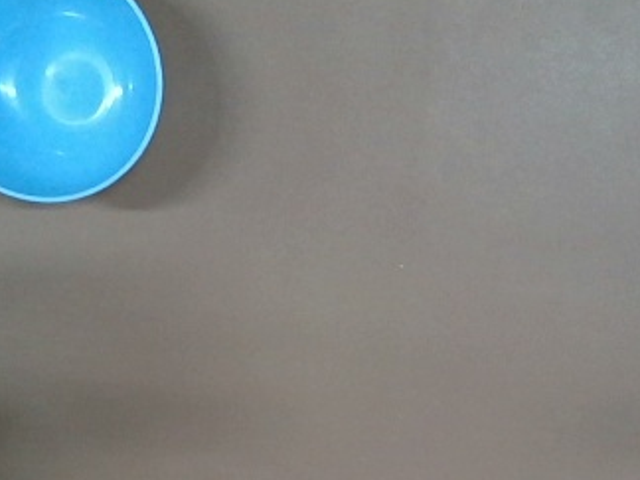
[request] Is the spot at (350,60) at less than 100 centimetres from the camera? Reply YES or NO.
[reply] YES.
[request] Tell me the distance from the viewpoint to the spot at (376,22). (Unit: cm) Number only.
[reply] 48.7
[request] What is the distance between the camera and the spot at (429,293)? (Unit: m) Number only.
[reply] 0.507
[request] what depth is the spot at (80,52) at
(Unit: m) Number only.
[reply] 0.485
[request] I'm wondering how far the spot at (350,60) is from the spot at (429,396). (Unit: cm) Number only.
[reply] 22.5
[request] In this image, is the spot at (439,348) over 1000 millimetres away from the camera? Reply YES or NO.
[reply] NO.
